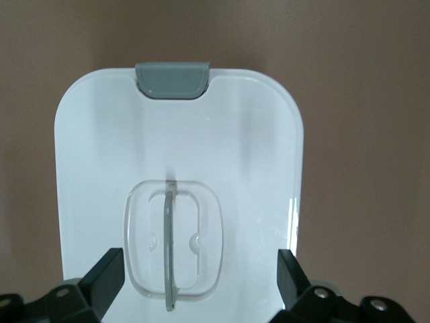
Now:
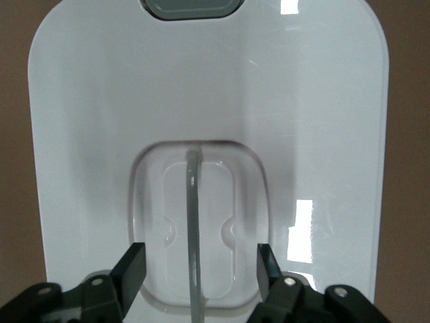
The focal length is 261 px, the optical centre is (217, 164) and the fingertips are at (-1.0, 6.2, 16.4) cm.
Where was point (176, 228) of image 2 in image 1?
[158, 239]
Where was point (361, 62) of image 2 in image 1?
[285, 135]
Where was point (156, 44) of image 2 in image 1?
[148, 114]
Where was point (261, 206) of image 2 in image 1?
[217, 226]
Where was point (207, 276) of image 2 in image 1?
[179, 273]
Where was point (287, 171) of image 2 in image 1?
[234, 203]
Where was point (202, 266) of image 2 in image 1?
[175, 265]
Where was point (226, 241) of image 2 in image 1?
[193, 249]
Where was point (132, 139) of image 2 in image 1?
[128, 177]
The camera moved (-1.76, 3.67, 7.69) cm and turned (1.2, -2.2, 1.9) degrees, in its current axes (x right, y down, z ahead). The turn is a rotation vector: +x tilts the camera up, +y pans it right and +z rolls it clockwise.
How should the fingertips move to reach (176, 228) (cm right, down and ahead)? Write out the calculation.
Same point in image 1: (158, 239)
Lens distortion: small
Without the rotation = (158, 239) rotated by (-1.2, 2.2, -1.9) degrees = (171, 246)
Shift in y = 246 - 228 = 18 px
Pixels from centre = 246 - 164 = 82 px
Depth = (focal length * move down - pixels from centre * move ahead) / shift = (261 * 3.67 - 82 * 7.69) / 18 = (957.87 - 630.58) / 18 = 327.29 / 18 = 18.2 cm
Right of the camera = (x - centre x) * depth / focal length = (176 - 217) * 18.2 / 261 = -2.9 cm
Down from the camera = (y - centre y) * depth / focal length = (228 - 164) * 18.2 / 261 = 4.5 cm
From the fingertips = (right, down, depth) - fingertips = (-2.9, 4.5, 18.2) - (-1.0, 6.2, 16.4) = (-1.9, -1.7, 1.8) cm
Is that point where the fingertips would close? no
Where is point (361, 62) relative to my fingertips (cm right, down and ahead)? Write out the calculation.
Same point in image 1: (285, 135)
Lens distortion: small
Without the rotation = (285, 135) rotated by (-1.2, 2.2, -1.9) degrees = (295, 138)
Shift in y = 138 - 62 = 76 px
Pixels from centre = 138 - 164 = -26 px
Depth = (focal length * move down - pixels from centre * move ahead) / shift = (261 * 3.67 - (-26) * 7.69) / 76 = (957.87 - (-199.94)) / 76 = 1157.81 / 76 = 15.2 cm
Right of the camera ~ 8.5 cm
Down from the camera ~ -6.0 cm
From the fingertips = (right, down, depth) - fingertips = (8.5, -6.0, 15.2) - (-1.0, 6.2, 16.4) = (9.5, -12.2, -1.2) cm
Is that point where the fingertips would close? no
